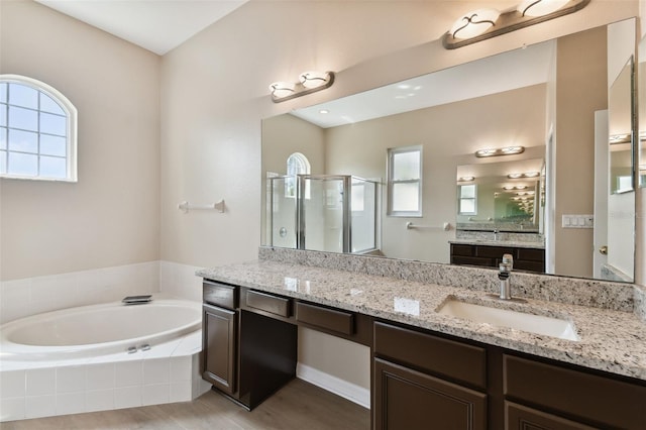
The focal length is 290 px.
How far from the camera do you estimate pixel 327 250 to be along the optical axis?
2.05 m

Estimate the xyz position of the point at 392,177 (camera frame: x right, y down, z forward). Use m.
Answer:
(0.44, -0.24, 1.81)

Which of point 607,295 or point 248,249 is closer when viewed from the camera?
point 607,295

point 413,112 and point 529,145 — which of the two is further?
point 413,112

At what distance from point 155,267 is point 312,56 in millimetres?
2815

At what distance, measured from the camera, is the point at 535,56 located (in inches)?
53.6

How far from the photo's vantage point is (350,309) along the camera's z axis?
126 centimetres

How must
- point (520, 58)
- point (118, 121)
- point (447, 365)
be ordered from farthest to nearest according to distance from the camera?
1. point (118, 121)
2. point (520, 58)
3. point (447, 365)

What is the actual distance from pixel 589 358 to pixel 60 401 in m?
2.73

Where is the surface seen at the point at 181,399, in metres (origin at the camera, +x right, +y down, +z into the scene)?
(-0.97, 1.26, 1.95)

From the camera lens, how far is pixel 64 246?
8.61ft

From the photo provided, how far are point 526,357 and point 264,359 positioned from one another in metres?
1.60

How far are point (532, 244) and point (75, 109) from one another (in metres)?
3.76

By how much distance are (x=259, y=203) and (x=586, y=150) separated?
2041 mm

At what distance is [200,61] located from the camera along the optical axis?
288cm

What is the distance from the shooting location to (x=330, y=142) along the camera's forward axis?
2062 millimetres

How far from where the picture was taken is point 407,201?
5.80 ft

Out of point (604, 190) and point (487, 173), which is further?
point (487, 173)

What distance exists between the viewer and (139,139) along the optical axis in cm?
314

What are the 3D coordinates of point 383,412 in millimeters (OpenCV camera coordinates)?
(252, 828, 1196)

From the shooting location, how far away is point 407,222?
1.76 m

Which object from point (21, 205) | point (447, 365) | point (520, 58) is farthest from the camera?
point (21, 205)

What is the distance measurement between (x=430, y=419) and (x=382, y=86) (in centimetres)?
174
